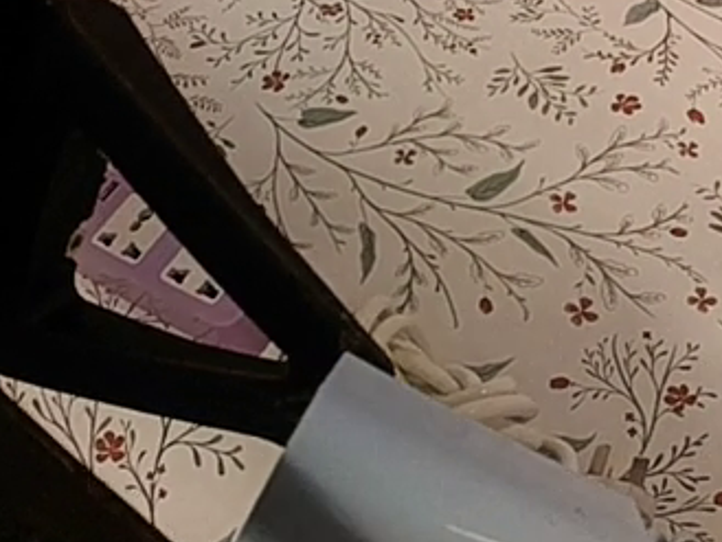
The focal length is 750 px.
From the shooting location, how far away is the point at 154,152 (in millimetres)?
104

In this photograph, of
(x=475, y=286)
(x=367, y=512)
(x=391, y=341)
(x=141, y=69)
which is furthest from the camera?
(x=475, y=286)

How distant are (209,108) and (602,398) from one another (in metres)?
0.285

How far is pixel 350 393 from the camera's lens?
0.082m

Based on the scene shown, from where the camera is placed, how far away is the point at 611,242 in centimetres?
33.2

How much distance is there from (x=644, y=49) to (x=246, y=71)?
9.65 inches

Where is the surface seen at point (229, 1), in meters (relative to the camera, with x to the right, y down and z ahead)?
(-0.097, -0.192, 0.510)

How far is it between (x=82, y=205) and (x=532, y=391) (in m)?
0.216

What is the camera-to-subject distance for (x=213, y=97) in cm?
44.6

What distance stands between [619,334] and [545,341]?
0.032m

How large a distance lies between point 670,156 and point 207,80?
0.283 m

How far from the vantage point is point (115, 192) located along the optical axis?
1.209 feet

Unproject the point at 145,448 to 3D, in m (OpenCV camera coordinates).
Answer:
(-0.094, 0.078, 0.314)

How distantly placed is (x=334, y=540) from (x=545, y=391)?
238 millimetres

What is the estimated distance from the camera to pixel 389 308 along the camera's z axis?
335mm

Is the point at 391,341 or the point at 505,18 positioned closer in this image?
the point at 391,341

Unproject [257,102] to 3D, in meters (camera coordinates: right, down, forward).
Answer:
(-0.062, -0.100, 0.435)

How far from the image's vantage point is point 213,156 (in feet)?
0.354

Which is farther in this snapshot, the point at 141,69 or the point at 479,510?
the point at 141,69

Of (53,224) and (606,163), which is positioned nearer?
(53,224)

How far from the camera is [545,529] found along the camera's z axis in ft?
0.242

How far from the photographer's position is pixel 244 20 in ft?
1.608

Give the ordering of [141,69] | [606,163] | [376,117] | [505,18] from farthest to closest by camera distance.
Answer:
[505,18], [376,117], [606,163], [141,69]
